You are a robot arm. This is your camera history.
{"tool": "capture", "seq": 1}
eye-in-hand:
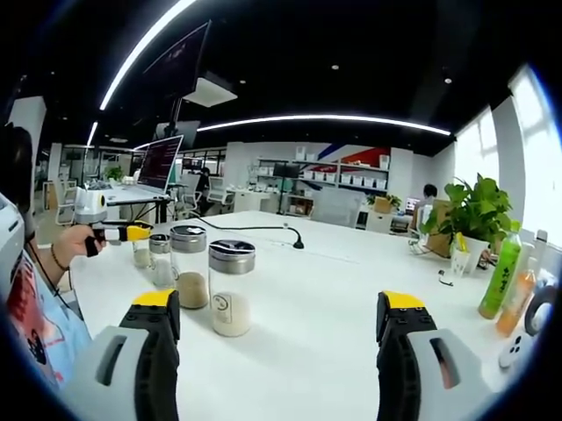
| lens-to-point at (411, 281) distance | 0.4 m |
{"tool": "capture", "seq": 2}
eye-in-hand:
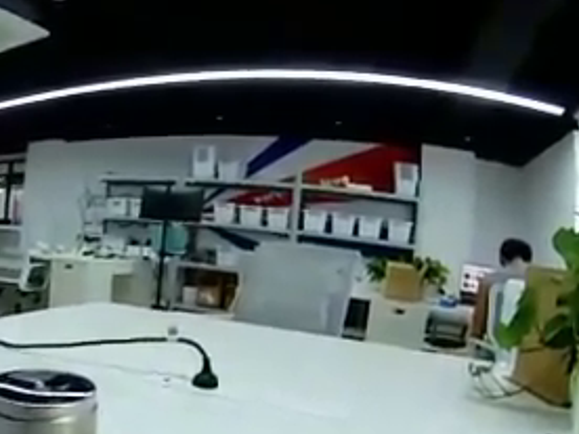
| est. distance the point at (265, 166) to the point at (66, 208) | 2.5 m |
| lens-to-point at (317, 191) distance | 5.3 m |
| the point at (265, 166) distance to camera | 5.3 m |
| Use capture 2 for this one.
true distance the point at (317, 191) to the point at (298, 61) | 1.8 m |
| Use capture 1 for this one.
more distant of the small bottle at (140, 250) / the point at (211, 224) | The point at (211, 224) |
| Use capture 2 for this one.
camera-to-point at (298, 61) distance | 3.8 m |
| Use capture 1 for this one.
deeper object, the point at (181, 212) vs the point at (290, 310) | The point at (181, 212) |
